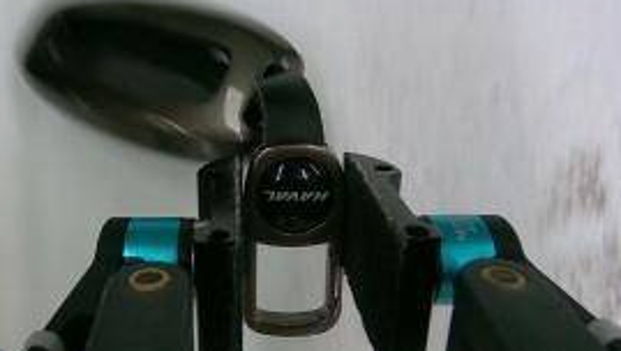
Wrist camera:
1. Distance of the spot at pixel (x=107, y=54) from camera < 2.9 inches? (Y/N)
N
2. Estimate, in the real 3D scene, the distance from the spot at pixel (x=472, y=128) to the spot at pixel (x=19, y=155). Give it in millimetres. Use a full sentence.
The estimated distance from the spot at pixel (x=19, y=155) to the spot at pixel (x=472, y=128) is 138 millimetres.
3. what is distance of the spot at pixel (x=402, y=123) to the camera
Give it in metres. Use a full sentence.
The estimated depth of the spot at pixel (x=402, y=123) from the camera is 0.156 metres.
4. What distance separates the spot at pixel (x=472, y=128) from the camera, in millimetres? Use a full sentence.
The camera is separated from the spot at pixel (x=472, y=128) by 157 millimetres.
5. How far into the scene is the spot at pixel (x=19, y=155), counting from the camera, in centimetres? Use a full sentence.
Along the camera's viewing axis, the spot at pixel (x=19, y=155) is 14.5 centimetres out.
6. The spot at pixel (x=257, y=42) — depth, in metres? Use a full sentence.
The spot at pixel (x=257, y=42) lies at roughly 0.142 metres from the camera.
